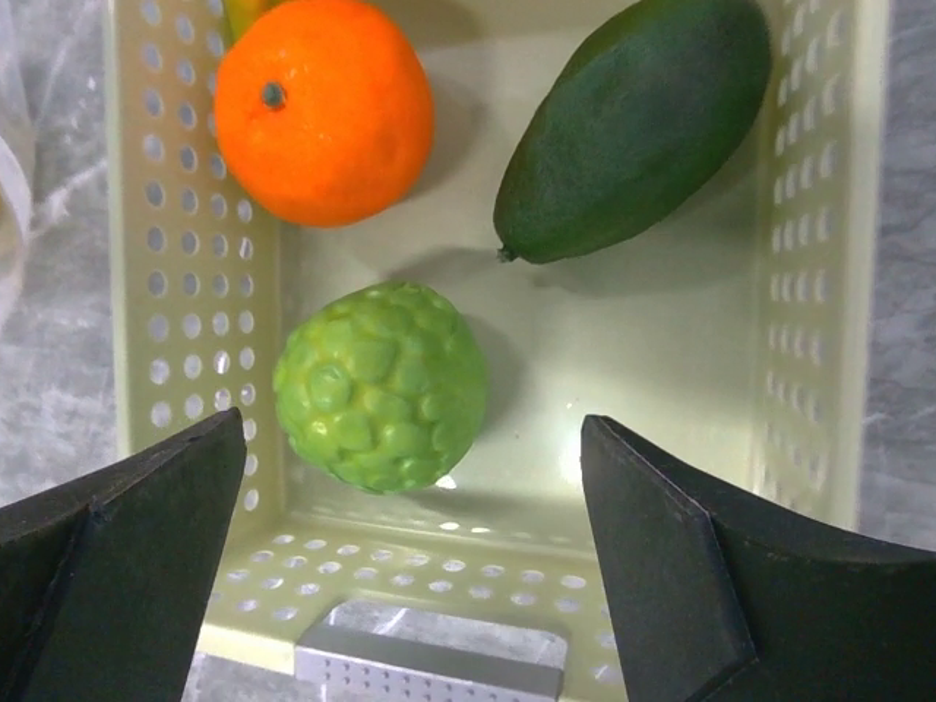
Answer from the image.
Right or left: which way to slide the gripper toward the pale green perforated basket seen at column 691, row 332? It's right for the pale green perforated basket seen at column 691, row 332.
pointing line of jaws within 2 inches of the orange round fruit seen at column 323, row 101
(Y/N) Y
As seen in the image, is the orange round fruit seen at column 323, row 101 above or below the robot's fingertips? In the image, the orange round fruit seen at column 323, row 101 is above the robot's fingertips.
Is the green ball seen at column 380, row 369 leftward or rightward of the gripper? Left.
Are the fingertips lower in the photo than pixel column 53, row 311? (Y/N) Y.
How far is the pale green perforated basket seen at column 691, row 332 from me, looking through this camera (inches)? Close to 8.9 inches.
